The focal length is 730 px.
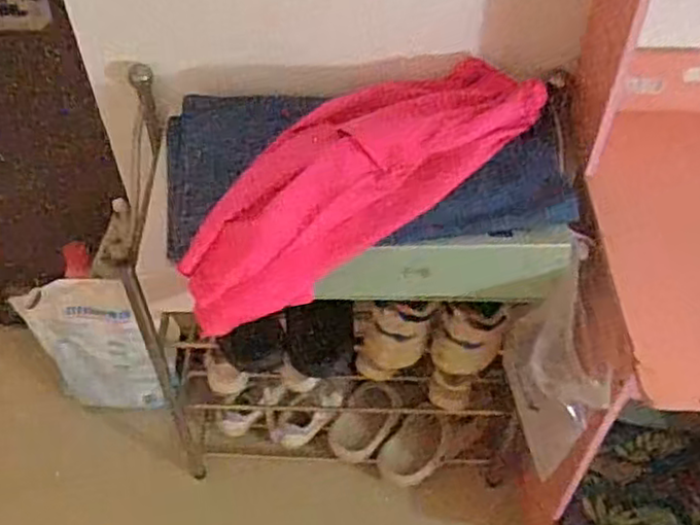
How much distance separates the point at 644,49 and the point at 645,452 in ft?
2.202

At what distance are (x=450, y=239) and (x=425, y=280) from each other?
58mm

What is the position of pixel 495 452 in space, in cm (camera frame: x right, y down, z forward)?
(25.9, 33.8, 129.7)

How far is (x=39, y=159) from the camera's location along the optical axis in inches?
51.72

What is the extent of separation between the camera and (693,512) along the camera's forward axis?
3.856 feet

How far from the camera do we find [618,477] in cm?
120.3

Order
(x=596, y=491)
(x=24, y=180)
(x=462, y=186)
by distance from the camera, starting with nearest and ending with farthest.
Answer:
(x=462, y=186), (x=596, y=491), (x=24, y=180)

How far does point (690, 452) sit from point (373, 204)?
28.18 inches

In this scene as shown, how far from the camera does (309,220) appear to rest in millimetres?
806

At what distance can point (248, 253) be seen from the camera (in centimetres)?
80.2

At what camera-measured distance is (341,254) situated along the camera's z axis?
2.686 feet

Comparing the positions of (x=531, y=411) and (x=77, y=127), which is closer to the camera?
(x=531, y=411)

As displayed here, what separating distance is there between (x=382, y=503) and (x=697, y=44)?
95.7 centimetres

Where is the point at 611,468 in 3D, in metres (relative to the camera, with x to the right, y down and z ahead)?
(0.432, 0.341, 1.208)

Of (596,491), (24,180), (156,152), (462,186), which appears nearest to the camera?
(462,186)

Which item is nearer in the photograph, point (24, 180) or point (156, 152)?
point (156, 152)

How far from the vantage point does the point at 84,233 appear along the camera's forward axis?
137.7 cm

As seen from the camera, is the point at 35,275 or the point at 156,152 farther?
the point at 35,275

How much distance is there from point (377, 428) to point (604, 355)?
0.582 metres

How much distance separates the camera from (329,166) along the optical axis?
83.1cm

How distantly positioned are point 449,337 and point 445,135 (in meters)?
0.304

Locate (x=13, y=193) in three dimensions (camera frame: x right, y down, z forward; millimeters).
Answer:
(-636, -132, 1359)

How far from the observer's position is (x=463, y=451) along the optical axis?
4.326 feet
